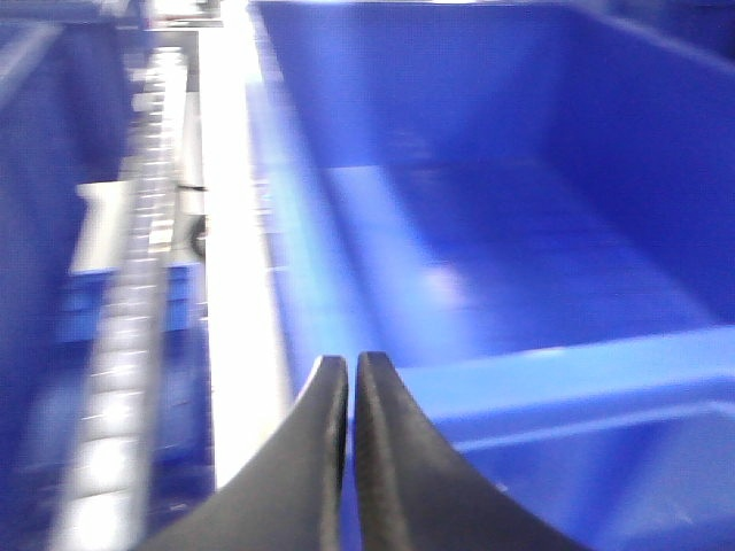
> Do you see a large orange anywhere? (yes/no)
no
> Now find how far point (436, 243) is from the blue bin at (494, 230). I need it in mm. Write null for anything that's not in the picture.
60
